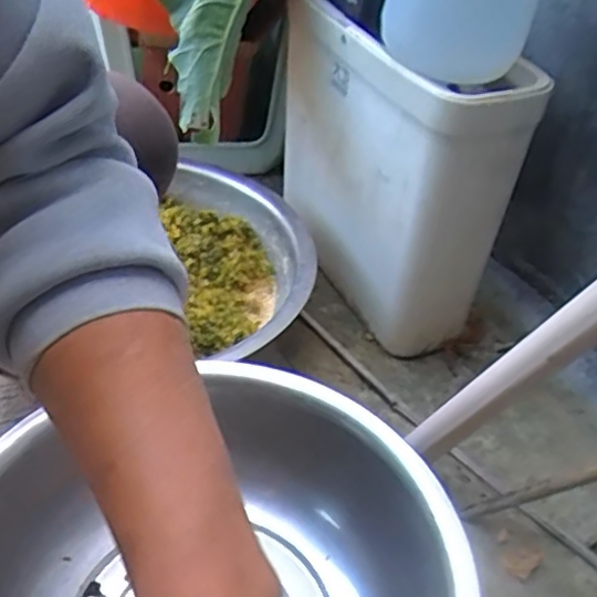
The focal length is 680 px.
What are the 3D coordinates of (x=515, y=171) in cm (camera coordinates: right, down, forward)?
(20.9, -12.2, 66.3)

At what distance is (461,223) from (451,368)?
17.6cm

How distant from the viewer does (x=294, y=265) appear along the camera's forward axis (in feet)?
2.413

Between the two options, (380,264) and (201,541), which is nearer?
(201,541)

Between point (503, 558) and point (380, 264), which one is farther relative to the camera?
point (380, 264)

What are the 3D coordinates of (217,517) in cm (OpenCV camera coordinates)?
(-3.0, 8.0, 24.2)

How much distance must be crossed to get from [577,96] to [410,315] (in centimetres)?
27.9

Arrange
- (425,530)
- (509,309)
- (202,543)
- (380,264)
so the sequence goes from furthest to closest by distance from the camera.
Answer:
(509,309)
(380,264)
(425,530)
(202,543)

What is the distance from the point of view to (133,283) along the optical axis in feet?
0.933

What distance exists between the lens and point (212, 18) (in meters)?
0.662

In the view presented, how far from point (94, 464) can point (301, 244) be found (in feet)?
1.690

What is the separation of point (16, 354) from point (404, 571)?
12.89 inches

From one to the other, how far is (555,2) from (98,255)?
65.3 centimetres

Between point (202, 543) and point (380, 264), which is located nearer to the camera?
point (202, 543)

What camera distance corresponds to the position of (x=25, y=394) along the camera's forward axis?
0.681 m

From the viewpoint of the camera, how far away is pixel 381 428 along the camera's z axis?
545 millimetres

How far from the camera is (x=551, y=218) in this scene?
744 millimetres

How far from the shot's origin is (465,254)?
28.38 inches

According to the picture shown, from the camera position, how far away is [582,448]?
0.676m

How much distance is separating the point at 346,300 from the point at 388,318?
94 millimetres

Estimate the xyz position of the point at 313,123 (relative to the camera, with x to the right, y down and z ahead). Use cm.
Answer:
(1.7, -20.6, 80.6)

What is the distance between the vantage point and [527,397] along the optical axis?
0.738m

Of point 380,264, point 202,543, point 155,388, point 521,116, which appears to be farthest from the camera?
point 380,264
